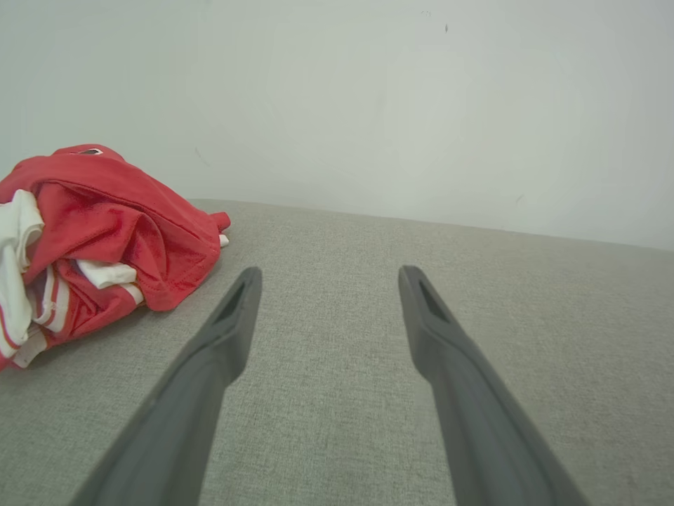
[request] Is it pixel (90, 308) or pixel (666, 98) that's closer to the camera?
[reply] pixel (90, 308)
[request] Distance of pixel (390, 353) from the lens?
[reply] 10.0 in
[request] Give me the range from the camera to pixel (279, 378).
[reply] 9.1 in
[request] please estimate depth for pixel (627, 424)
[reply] 8.6 in
